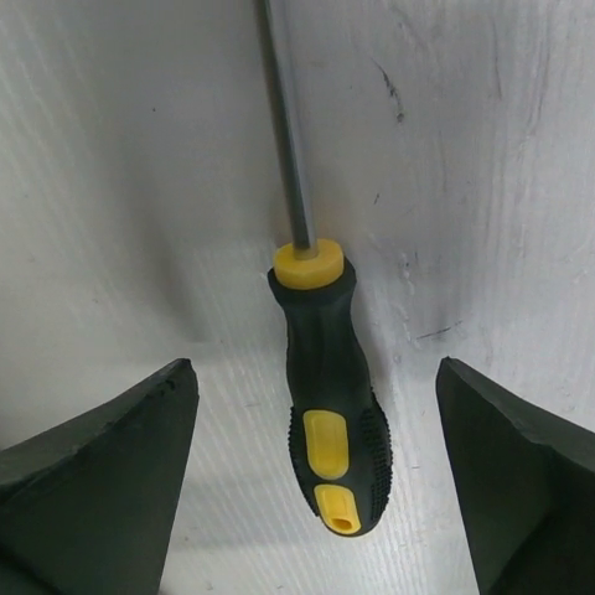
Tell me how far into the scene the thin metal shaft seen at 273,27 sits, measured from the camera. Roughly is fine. 103 millimeters
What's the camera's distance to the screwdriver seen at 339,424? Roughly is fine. 141 millimeters
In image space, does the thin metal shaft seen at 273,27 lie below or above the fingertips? above
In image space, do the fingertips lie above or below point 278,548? above
